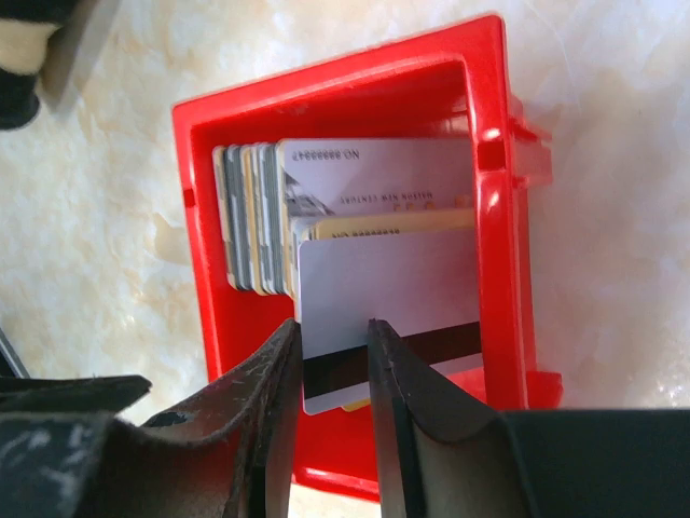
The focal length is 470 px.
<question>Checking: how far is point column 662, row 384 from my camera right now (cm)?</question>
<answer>17.2</answer>
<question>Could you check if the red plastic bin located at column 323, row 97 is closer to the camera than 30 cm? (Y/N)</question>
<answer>Y</answer>
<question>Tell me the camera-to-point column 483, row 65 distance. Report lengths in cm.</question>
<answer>11.5</answer>
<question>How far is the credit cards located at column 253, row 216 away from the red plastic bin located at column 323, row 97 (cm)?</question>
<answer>4.9</answer>
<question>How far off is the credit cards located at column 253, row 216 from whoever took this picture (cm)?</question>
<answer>16.9</answer>
